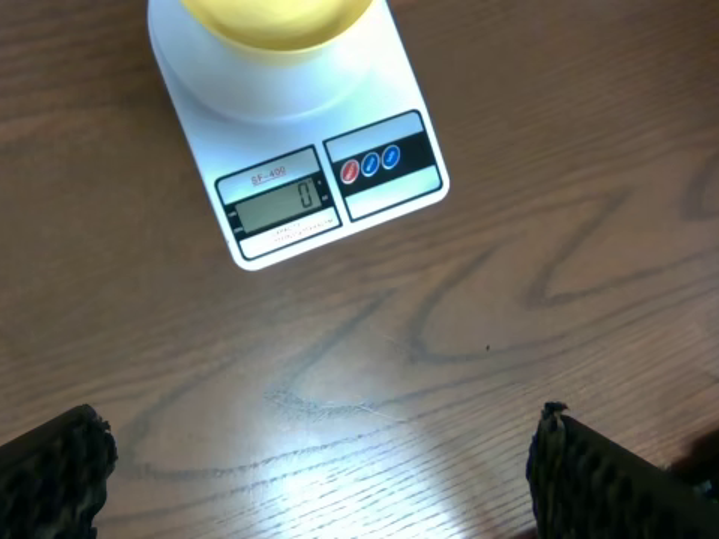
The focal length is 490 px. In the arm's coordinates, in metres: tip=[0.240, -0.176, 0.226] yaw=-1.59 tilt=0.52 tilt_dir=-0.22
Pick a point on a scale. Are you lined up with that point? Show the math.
Scale: pixel (309, 142)
Spot straight below the gripper: (285, 339)
Error right in the image ≈ 0.014 m
Error up in the image ≈ 0.125 m
Image right, in the arm's axes = (cos(yaw), sin(yaw)) = (cos(-1.59), sin(-1.59)) = (-0.019, -1.000)
Image up, in the arm's axes = (-sin(yaw), cos(yaw)) = (1.000, -0.019)
Move = error right × image right + error up × image up = 0.014 × (-0.019, -1.000) + 0.125 × (1.000, -0.019) = (0.125, -0.016) m
Goal = tip + move = (0.240, -0.176) + (0.125, -0.016) = (0.365, -0.192) m
Distance to move = √(0.125² + (-0.016)²) = 0.126 m
Lined up (within 0.02 m)? 0.126 ≥ 0.02, so no
